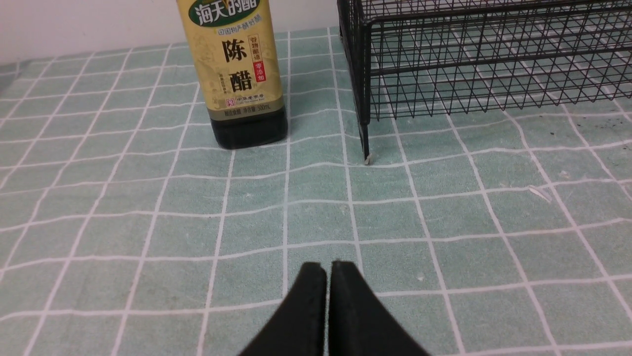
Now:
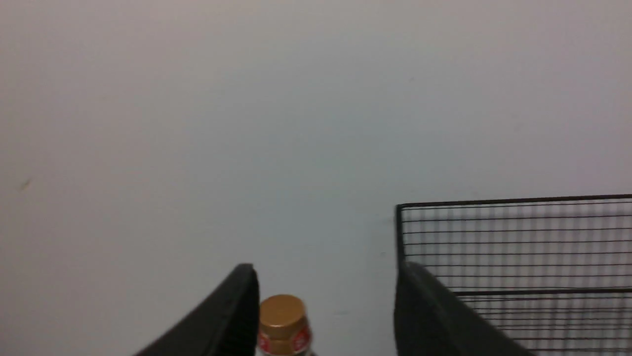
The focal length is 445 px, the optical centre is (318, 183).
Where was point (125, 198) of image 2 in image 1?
out of view
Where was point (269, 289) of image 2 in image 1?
out of view
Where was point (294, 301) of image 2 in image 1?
out of view
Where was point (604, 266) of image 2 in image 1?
out of view
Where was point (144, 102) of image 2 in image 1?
out of view
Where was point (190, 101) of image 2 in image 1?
out of view
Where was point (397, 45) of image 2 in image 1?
out of view
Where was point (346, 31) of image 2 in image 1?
out of view
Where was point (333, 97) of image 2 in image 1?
out of view
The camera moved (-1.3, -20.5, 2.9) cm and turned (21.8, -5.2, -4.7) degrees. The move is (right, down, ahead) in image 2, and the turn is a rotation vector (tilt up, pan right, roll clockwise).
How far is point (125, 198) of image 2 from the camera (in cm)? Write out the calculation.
In image 1: out of view, so can't triangulate
Estimated depth ≈ 47.9 cm
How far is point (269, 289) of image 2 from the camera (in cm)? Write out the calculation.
In image 1: out of view, so can't triangulate
Estimated depth ≈ 51.4 cm
